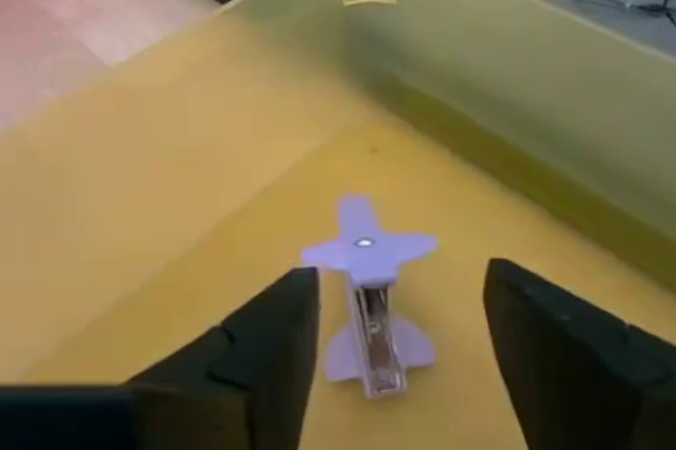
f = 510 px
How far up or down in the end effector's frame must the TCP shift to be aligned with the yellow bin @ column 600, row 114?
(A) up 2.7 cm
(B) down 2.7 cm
A
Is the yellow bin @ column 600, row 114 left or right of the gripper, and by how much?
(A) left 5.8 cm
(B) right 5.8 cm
B
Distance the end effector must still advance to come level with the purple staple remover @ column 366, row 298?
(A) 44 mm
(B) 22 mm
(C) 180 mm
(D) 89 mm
B
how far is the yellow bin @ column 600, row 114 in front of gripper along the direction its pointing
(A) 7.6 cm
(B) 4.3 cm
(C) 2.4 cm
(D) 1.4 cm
B
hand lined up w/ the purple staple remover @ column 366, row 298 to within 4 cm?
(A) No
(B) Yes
B
